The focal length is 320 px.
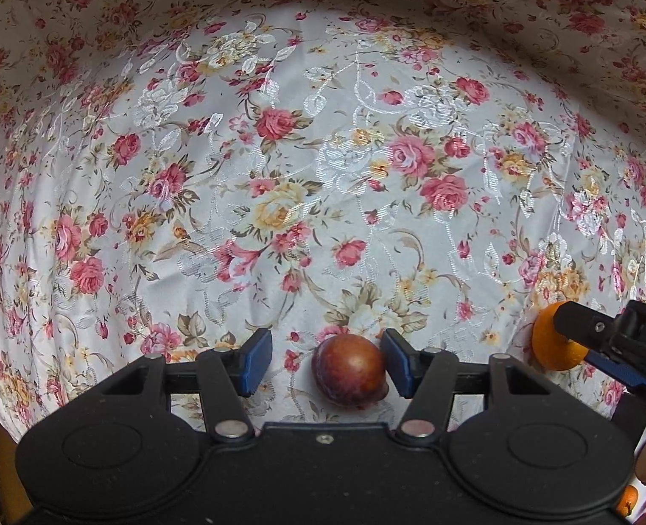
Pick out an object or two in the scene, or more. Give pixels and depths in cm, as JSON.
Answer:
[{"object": "floral tablecloth", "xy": [323, 176], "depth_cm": 17.3}, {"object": "dark plum", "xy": [350, 376], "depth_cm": 13.5}]

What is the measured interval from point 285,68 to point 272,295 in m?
0.146

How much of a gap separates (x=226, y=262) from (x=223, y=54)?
0.502ft

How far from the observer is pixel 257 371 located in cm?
11.3

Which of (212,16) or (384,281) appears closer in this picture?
(384,281)

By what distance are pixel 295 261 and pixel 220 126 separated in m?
0.096

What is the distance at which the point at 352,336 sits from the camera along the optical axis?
14.7cm

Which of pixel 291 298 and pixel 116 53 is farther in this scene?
pixel 116 53

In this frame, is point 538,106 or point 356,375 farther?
point 538,106

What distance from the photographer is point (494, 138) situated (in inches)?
6.95

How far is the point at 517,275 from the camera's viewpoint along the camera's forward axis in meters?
0.167

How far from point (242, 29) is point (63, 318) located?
0.799 ft

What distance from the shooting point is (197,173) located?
6.71 inches

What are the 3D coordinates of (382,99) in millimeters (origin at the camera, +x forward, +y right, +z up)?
(179, 38, 103)

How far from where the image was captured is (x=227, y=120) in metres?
0.175

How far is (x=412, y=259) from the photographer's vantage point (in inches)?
6.65

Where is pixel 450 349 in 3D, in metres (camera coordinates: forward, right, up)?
(0.164, 0.072, -0.049)

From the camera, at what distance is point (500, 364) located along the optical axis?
85mm
